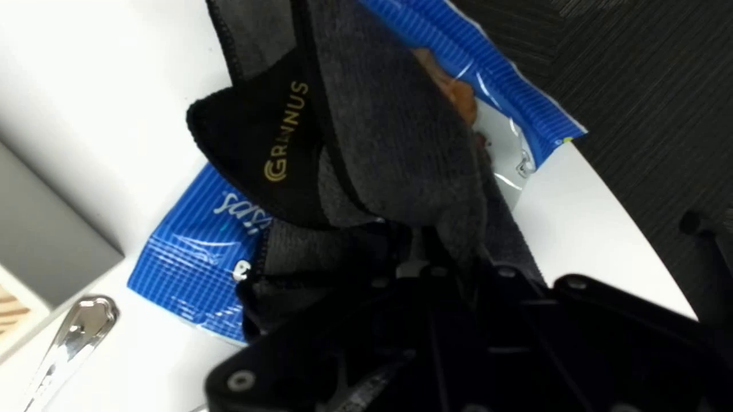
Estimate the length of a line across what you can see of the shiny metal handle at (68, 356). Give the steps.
Actual span: about 1.7 cm
Opposite edges: (51, 343), (80, 366)
Apparent span = sqrt((80 - 51)^2 + (366 - 343)^2) = 37 px
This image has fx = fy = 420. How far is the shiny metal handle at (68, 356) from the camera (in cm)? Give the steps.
Distance from the camera = focal length * actual span / apparent span = 420 * 1.7 / 37 = 19.3 cm
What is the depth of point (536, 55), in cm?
101.6
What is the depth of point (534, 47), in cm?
101.1
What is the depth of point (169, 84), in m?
0.188
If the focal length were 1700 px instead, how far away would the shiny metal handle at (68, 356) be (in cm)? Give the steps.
Distance from the camera = focal length * actual span / apparent span = 1700 * 1.7 / 37 = 78.1 cm
